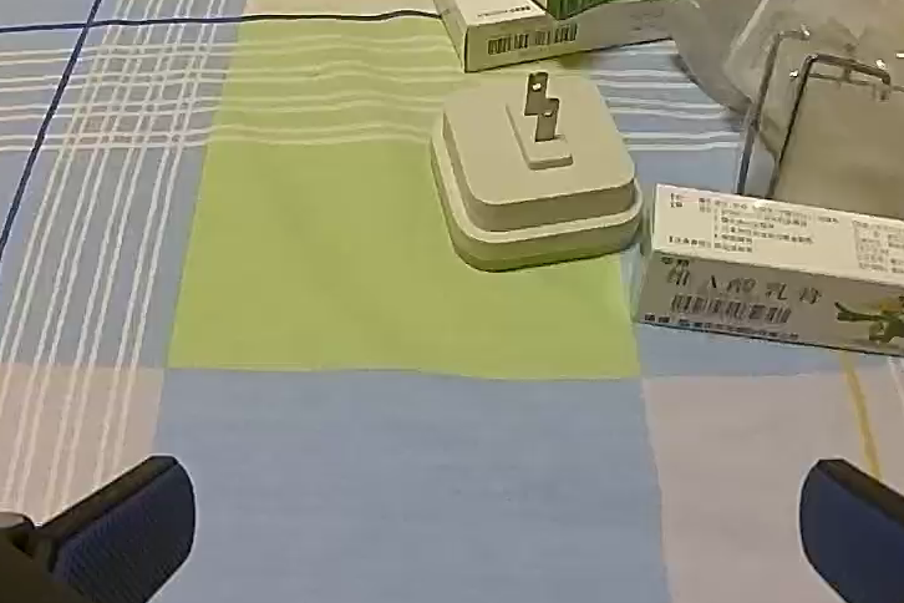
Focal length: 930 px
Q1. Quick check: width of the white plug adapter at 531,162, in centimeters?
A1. Looks like 6.2 cm.

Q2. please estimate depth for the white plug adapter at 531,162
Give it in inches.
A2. Estimated at 11.5 in.

